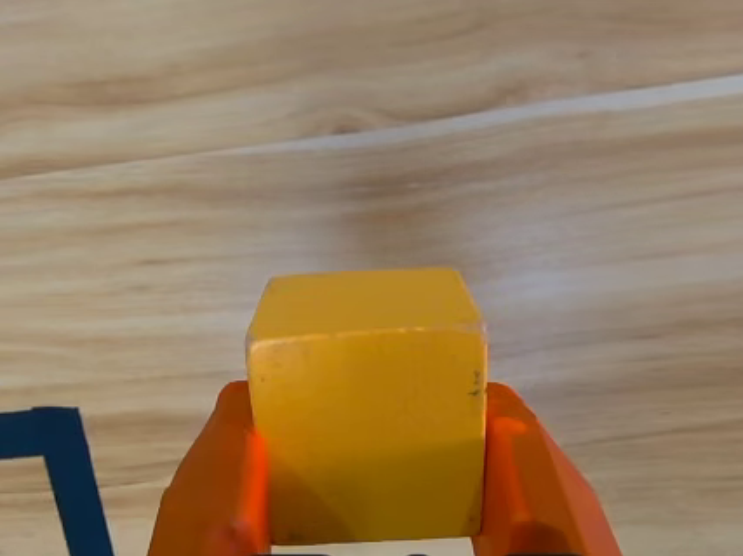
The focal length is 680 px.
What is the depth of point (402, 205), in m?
0.230
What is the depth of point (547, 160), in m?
0.221
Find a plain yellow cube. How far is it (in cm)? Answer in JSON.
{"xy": [366, 358], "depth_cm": 11.6}
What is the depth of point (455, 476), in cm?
12.4
